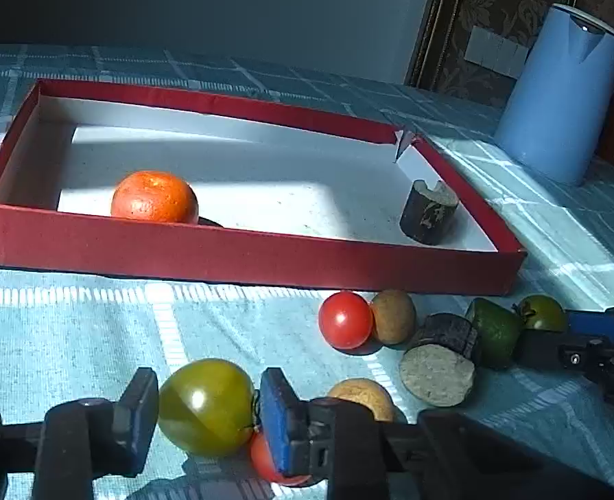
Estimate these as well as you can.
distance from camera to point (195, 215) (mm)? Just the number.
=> 250
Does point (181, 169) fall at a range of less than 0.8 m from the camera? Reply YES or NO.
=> YES
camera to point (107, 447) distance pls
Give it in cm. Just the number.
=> 9.4
